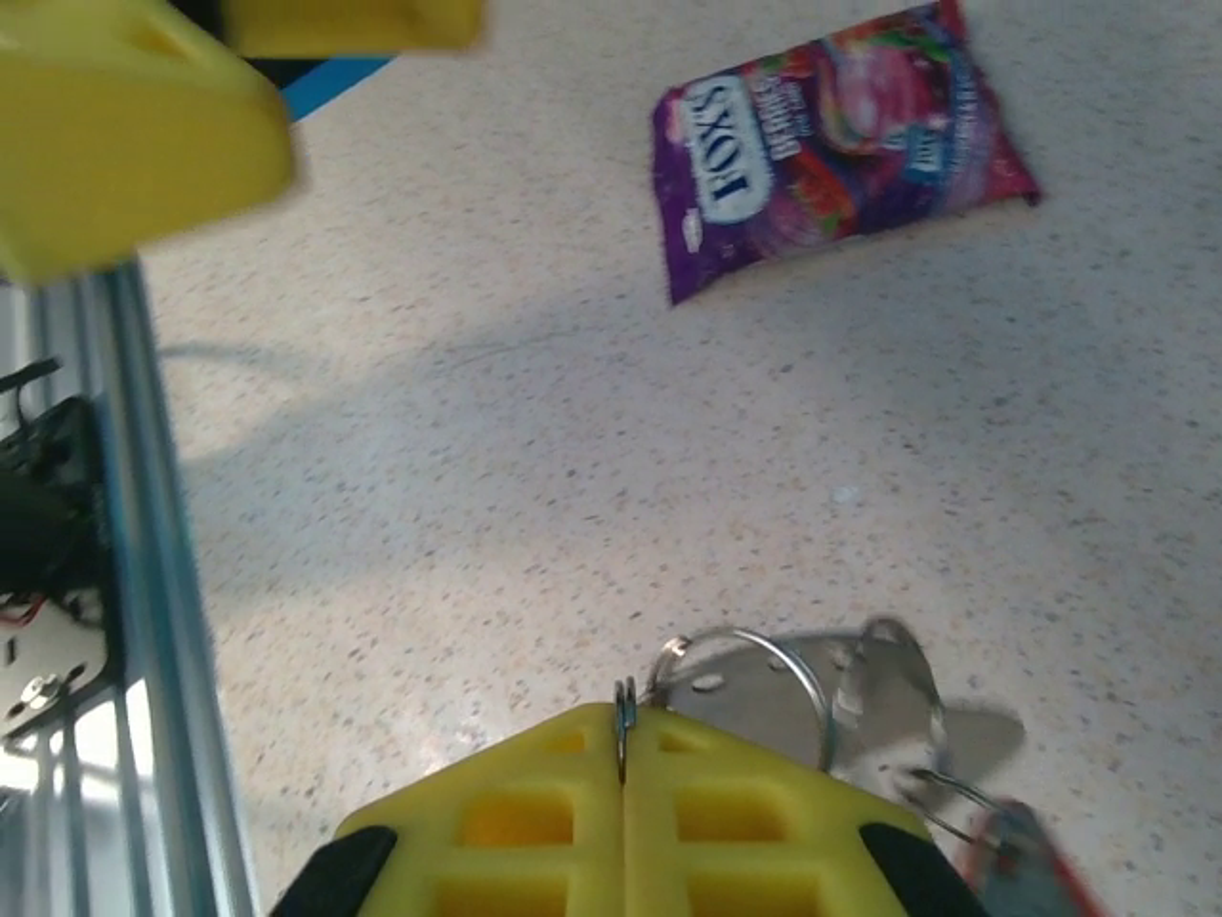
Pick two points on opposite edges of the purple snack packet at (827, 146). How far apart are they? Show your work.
Actual span ≈ 15.8 cm
Edges: (657, 194), (995, 99)
Span in the image = sqrt((995 - 657)^2 + (194 - 99)^2) = 351 px
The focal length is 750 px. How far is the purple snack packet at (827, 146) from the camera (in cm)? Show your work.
Distance from the camera = focal length * actual span / span in the image = 750 * 15.8 / 351 = 33.8 cm
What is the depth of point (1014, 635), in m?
0.255
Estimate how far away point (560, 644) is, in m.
0.303
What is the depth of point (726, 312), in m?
0.349
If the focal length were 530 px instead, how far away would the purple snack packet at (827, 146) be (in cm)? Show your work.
Distance from the camera = focal length * actual span / span in the image = 530 * 15.8 / 351 = 23.9 cm
